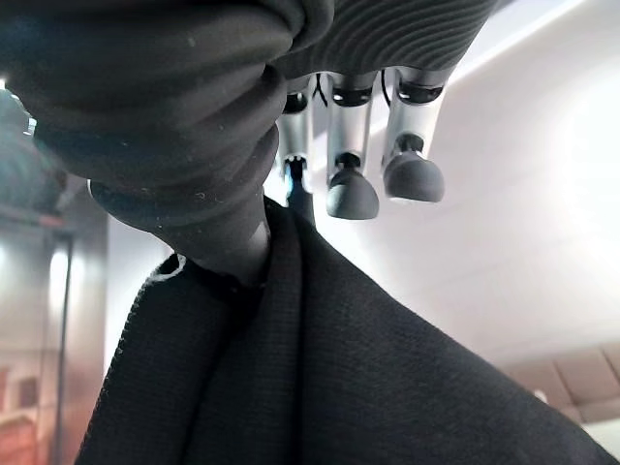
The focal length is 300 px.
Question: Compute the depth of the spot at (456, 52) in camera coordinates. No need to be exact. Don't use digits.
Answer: Nine centimetres

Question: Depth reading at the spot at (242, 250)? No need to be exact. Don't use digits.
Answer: Seven centimetres

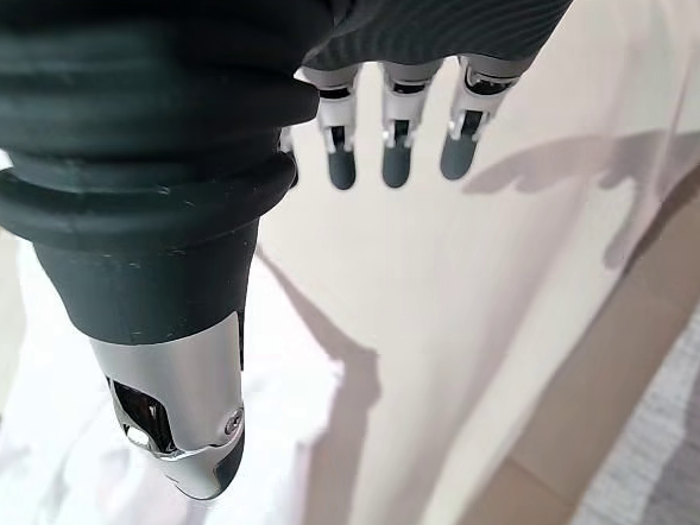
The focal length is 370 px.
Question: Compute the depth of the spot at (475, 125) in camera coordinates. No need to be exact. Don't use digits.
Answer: Fifteen centimetres

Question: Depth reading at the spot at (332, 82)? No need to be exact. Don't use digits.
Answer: Thirteen centimetres

